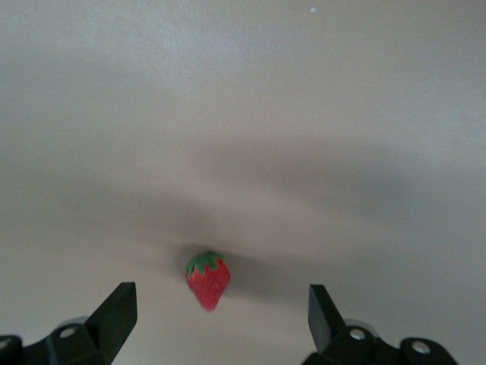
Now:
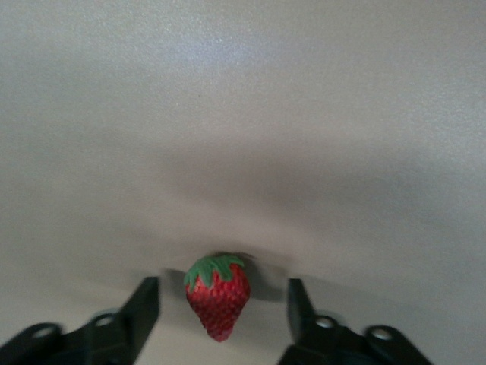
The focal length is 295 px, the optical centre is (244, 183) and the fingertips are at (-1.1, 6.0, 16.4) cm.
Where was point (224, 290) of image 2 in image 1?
[212, 277]
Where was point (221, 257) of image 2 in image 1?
[210, 254]
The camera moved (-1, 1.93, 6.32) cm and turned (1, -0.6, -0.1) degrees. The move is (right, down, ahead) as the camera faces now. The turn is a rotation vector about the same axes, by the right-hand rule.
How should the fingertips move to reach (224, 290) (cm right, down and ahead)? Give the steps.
Same point in image 1: (212, 277)
Lens distortion: small
Without the rotation = (212, 277) rotated by (-1, 0.6, 0.1) degrees = (215, 283)
Parallax in x = 215 − 224 = -9 px, too small to triangulate
Depth ≈ 13.3 cm
Right of the camera = (x − centre x) × depth / focal length = (224 − 244) × 13.3 / 295 = -0.9 cm
Down from the camera = (y − centre y) × depth / focal length = (290 − 183) × 13.3 / 295 = 4.8 cm
Offset = (right, down, depth) − fingertips = (-0.9, 4.8, 13.3) − (-1.1, 6.0, 16.4) = (0.2, -1.2, -3.1) cm
Between the fingers? maybe
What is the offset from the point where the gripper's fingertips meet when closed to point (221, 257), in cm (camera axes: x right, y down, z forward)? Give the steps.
Same point in image 1: (210, 254)
Lens distortion: small
Without the rotation = (210, 254) rotated by (-1, 0.6, 0.1) degrees = (213, 259)
Parallax in x = 213 − 221 = -8 px, too small to triangulate
Depth ≈ 14.4 cm
Right of the camera = (x − centre x) × depth / focal length = (221 − 244) × 14.4 / 295 = -1.1 cm
Down from the camera = (y − centre y) × depth / focal length = (257 − 183) × 14.4 / 295 = 3.6 cm
Offset = (right, down, depth) − fingertips = (-1.1, 3.6, 14.4) − (-1.1, 6.0, 16.4) = (0.0, -2.4, -2.0) cm
Between the fingers? no
